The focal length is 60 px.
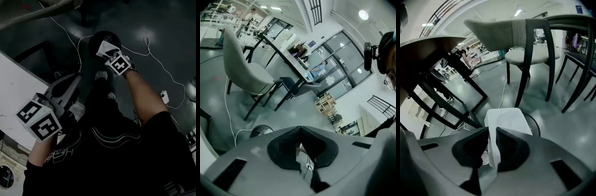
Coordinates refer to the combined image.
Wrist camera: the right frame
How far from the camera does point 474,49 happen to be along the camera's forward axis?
81.13 inches

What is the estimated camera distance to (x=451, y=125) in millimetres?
560

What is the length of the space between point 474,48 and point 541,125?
327.0 centimetres

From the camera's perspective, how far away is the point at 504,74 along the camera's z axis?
42.46 inches

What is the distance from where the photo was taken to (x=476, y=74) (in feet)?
5.396

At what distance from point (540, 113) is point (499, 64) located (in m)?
1.561

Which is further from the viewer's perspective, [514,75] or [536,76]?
[514,75]

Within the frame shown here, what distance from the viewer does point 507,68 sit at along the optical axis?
2.247 ft

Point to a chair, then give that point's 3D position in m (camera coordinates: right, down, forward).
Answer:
(531,53), at (0.150, -0.193, 0.203)

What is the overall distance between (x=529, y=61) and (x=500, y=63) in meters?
1.567

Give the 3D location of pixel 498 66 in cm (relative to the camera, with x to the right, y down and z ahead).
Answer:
(1.6, -86.1, 147.4)

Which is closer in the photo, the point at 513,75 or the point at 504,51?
the point at 513,75

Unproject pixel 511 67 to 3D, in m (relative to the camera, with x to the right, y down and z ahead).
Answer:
(0.303, -0.668, 1.174)

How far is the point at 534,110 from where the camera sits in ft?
1.685

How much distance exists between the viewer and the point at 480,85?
1.123 meters

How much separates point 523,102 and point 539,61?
0.430 metres

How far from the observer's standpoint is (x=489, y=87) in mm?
964
